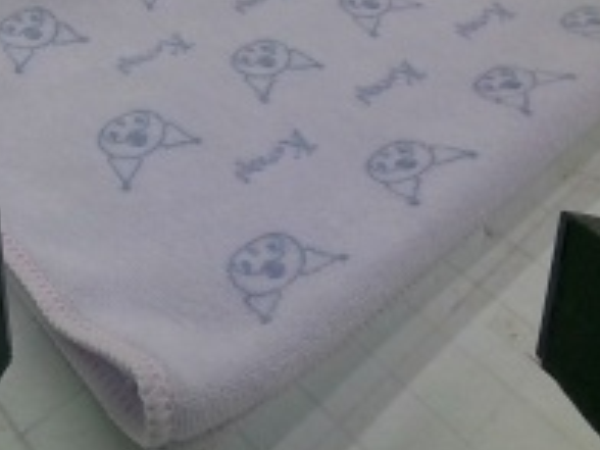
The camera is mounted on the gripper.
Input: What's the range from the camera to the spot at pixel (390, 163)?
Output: I'd estimate 194 mm.
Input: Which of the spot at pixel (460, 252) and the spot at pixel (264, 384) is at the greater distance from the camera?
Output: The spot at pixel (460, 252), it's more distant.
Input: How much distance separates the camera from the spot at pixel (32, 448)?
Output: 147 mm or so.
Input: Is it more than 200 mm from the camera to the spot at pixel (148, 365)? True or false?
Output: false
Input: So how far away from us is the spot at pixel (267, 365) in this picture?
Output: I'd say 146 mm.
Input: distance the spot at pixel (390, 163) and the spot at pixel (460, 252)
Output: Somewhere around 33 mm.
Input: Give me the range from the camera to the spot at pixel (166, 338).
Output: Roughly 145 mm from the viewpoint.
